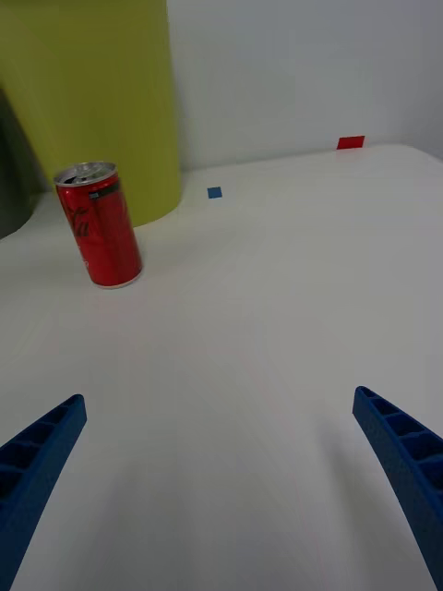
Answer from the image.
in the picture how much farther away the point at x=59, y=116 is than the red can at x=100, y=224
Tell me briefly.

About 48 millimetres.

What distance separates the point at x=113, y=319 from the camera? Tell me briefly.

I'd say 309 millimetres.

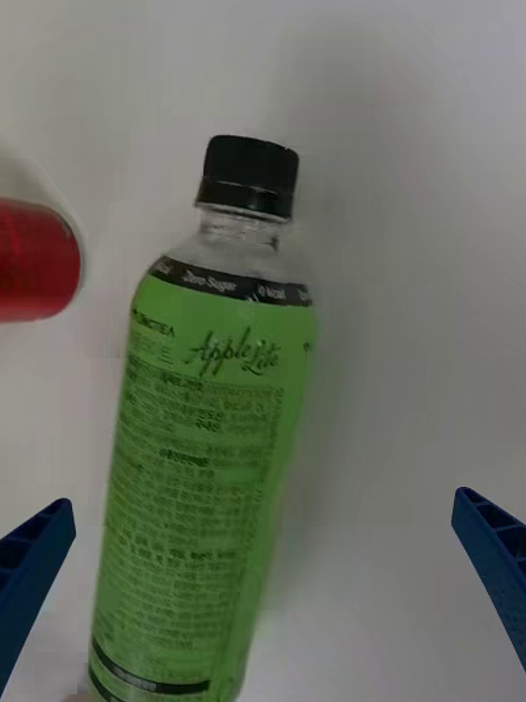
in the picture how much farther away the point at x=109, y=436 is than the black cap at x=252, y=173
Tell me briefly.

About 85 millimetres.

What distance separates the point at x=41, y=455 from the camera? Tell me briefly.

I'd say 259 millimetres.

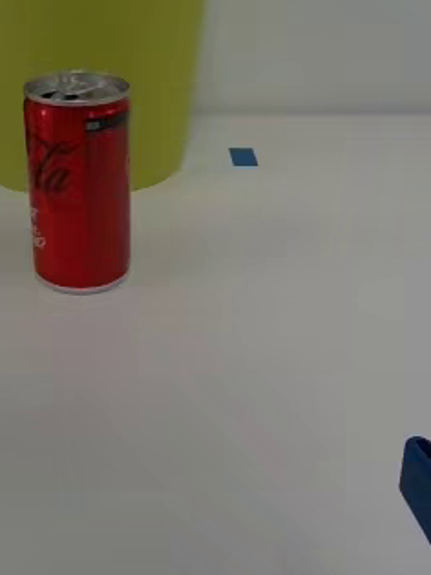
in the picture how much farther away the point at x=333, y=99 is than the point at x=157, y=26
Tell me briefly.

About 223 millimetres.

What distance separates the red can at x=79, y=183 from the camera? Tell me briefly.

I'd say 338 millimetres.

